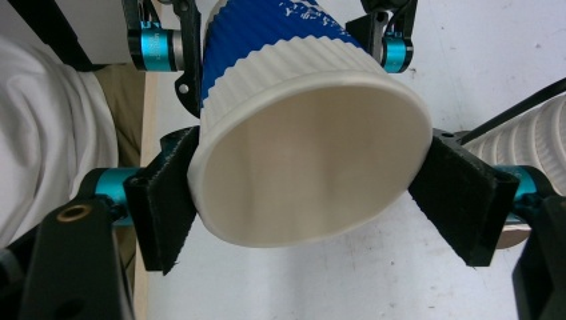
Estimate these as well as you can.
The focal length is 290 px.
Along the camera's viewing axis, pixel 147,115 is 269 mm out.
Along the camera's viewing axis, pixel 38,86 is 281 mm out.
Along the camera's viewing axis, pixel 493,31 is 327 mm out.
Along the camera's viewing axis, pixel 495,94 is 301 mm out.
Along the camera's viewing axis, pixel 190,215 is 88 mm out.
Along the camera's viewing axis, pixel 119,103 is 355 mm out.
